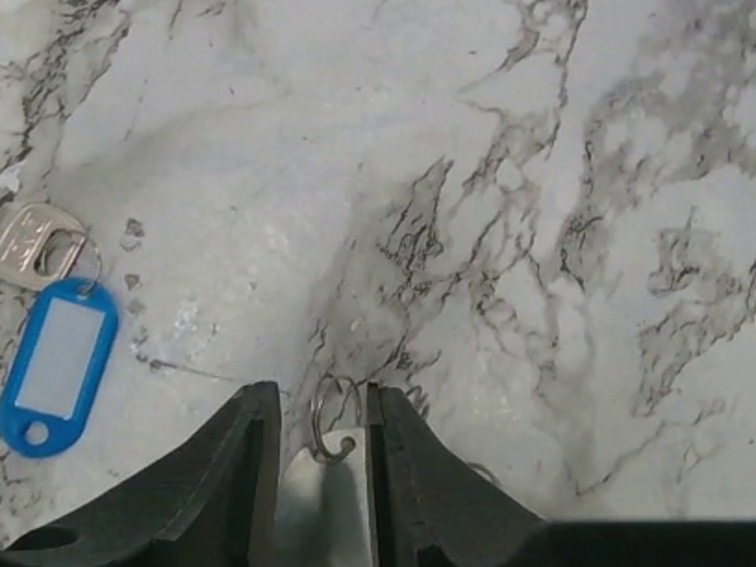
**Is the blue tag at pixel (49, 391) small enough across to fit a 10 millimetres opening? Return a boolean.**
false

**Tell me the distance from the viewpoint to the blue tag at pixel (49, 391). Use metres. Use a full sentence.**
The range from the camera to the blue tag at pixel (49, 391) is 0.19 metres.

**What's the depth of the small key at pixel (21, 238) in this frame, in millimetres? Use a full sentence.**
The small key at pixel (21, 238) appears at a camera distance of 199 millimetres.

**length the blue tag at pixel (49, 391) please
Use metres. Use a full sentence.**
From one end to the other, the blue tag at pixel (49, 391) is roughly 0.05 metres.

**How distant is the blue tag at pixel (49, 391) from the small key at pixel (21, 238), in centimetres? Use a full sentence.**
distance from the small key at pixel (21, 238) to the blue tag at pixel (49, 391) is roughly 4 centimetres

